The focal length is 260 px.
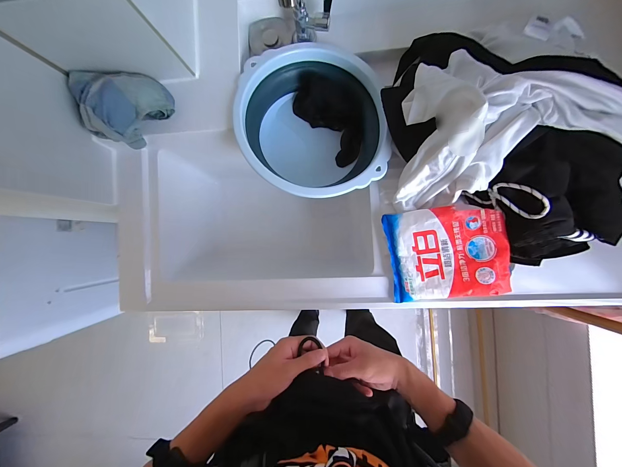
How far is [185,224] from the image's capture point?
628 millimetres

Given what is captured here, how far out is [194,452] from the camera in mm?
317

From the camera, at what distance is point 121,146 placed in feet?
1.78

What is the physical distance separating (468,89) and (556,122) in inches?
6.11

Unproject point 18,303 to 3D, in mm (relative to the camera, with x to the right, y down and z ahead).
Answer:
(-712, 171, 637)

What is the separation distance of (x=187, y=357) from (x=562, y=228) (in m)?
2.39

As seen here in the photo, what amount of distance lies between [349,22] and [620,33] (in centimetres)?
75.7

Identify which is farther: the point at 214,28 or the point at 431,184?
the point at 214,28

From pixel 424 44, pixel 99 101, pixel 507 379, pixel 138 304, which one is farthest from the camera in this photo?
pixel 507 379

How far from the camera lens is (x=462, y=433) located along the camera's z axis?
35.4 centimetres

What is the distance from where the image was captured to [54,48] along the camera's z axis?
0.46 meters

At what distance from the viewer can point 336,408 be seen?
1.303 ft

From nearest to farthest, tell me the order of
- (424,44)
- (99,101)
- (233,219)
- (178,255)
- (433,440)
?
(433,440)
(99,101)
(424,44)
(178,255)
(233,219)

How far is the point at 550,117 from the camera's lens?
38.3cm

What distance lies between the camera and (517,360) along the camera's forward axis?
3.716 feet

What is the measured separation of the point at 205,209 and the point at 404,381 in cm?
57.5

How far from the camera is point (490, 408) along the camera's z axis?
4.041 ft

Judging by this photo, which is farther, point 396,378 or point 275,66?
point 275,66

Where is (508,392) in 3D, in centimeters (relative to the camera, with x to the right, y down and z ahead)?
(89.4, 71.9, 118.6)

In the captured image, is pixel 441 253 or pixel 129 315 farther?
pixel 129 315

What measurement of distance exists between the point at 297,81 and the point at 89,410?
92.74 inches

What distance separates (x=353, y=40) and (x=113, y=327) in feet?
7.26

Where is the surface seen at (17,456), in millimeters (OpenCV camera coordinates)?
(-1647, 1253, 1471)
